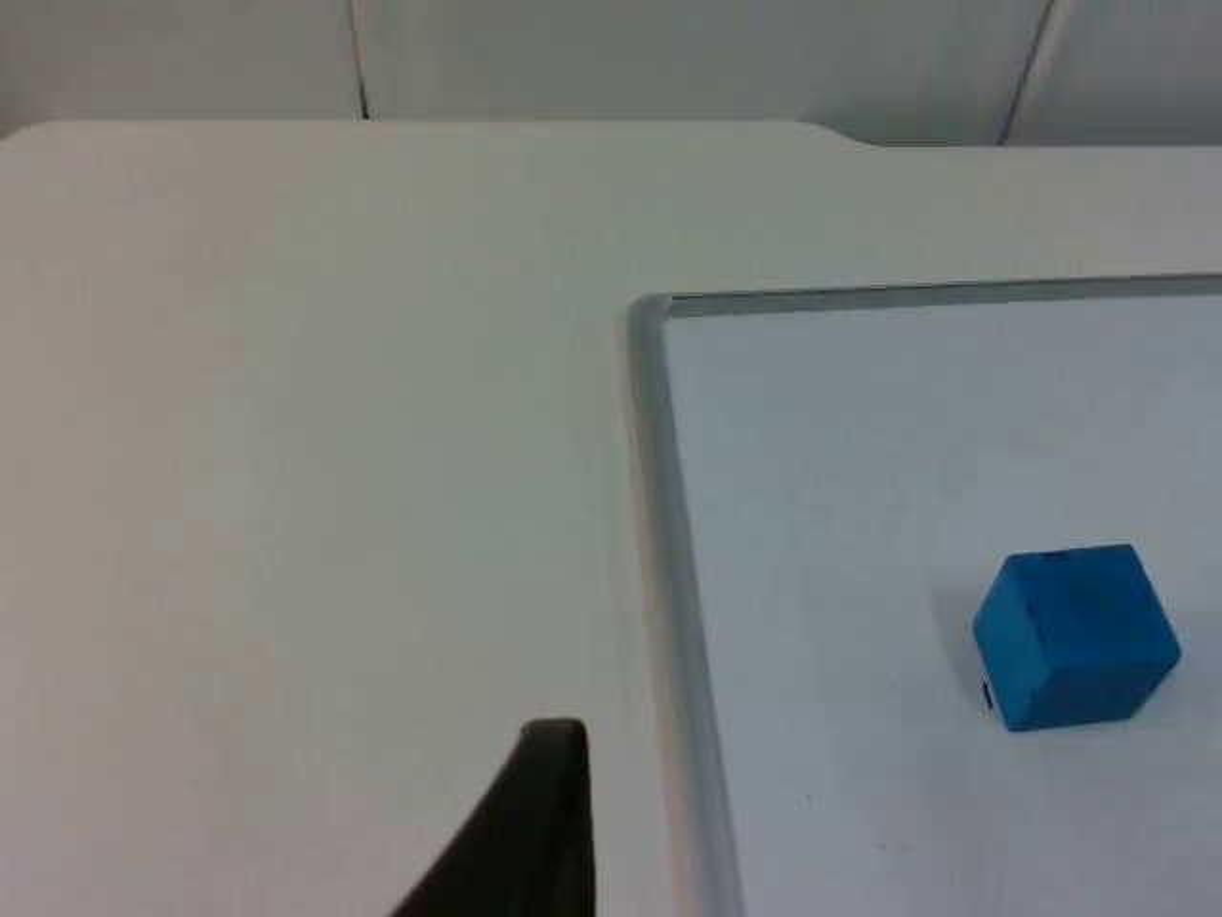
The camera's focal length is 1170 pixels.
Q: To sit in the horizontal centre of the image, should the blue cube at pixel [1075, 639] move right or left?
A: left
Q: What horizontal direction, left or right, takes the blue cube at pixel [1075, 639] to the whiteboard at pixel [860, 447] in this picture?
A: left
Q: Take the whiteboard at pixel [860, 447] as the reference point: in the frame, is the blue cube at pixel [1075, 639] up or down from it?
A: down
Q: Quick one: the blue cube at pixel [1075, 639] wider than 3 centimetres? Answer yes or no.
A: yes
